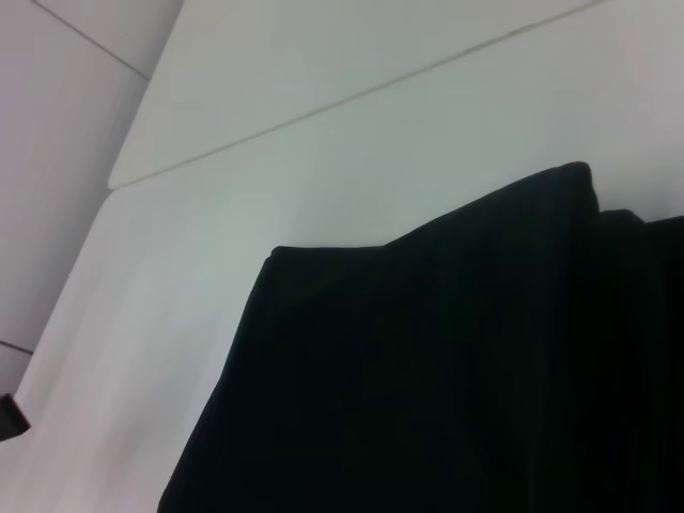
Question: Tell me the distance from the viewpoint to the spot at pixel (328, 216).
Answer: 0.431 meters

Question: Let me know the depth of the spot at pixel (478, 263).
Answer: 0.303 meters

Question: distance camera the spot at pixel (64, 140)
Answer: 0.825 meters

